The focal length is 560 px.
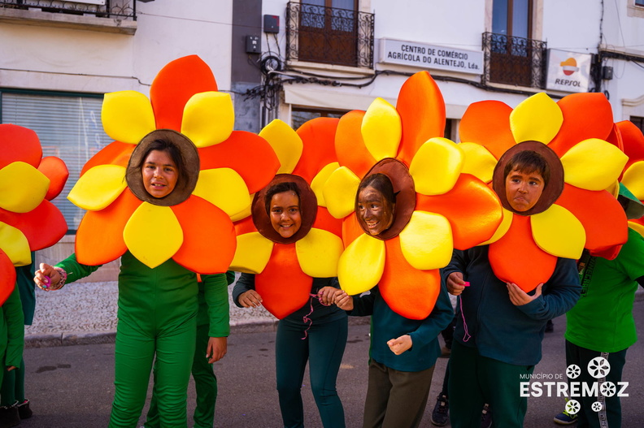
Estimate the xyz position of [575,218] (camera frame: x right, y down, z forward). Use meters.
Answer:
(1.17, 0.02, 2.56)

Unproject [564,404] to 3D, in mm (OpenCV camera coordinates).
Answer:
(1698, 1337, 3887)

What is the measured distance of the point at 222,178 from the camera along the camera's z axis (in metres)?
2.60

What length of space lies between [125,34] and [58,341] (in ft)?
16.7

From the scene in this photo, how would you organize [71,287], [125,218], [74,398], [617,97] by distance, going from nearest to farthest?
[125,218] < [74,398] < [71,287] < [617,97]

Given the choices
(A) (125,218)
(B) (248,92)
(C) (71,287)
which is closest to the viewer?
(A) (125,218)

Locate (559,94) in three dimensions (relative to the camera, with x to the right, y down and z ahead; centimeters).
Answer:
(501, -253, 1175)

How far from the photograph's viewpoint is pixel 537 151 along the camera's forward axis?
256cm

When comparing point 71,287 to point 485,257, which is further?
point 71,287

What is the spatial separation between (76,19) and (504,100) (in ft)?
26.2

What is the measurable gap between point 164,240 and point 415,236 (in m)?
1.09

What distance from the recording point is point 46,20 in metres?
7.95

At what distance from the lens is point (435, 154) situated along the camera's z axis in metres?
2.25

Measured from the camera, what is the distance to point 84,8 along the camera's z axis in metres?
8.12

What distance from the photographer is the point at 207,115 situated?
8.29ft

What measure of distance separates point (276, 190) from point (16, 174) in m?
1.30

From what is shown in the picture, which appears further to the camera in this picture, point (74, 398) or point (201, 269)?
point (74, 398)

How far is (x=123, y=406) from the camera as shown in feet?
8.17

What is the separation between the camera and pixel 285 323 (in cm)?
289

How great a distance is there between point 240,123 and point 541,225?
739 centimetres

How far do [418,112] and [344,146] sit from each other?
45 centimetres

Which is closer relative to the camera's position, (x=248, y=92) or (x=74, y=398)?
(x=74, y=398)

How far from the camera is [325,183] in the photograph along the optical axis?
2.74 metres
